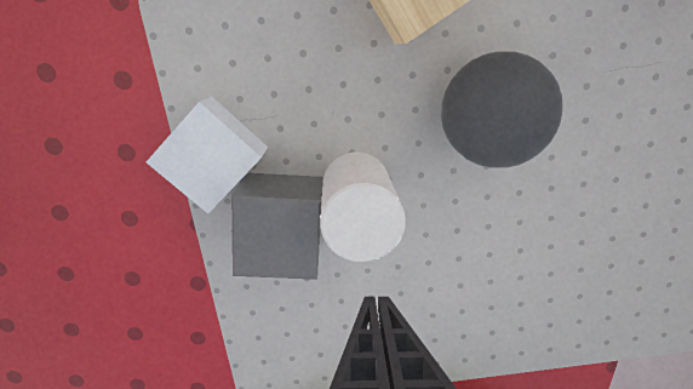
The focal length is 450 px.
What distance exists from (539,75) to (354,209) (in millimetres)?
101

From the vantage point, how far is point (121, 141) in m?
0.252

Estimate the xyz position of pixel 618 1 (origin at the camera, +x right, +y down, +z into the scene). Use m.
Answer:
(0.142, -0.101, 0.237)

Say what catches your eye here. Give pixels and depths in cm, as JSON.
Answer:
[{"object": "block", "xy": [207, 154], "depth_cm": 23.0}, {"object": "cube", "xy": [276, 226], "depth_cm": 22.3}, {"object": "ball", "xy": [502, 109], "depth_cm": 19.7}, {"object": "cylinder", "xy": [360, 209], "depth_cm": 20.2}]

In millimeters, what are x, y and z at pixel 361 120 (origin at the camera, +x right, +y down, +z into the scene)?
(8, -41, 252)

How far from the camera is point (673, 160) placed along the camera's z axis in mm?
265

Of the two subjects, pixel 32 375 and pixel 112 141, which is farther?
pixel 32 375

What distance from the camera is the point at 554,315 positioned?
29.6 cm

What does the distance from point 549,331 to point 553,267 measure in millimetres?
47

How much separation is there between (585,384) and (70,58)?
0.379 m

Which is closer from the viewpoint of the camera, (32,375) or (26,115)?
(26,115)

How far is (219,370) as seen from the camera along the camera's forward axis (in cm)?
30.2

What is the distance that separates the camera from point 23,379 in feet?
0.982

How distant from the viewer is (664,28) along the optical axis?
24.2 centimetres

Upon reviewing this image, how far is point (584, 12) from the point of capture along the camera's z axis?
23.8 cm

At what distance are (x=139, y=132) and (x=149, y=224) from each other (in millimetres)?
55

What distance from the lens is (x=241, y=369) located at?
11.88 inches
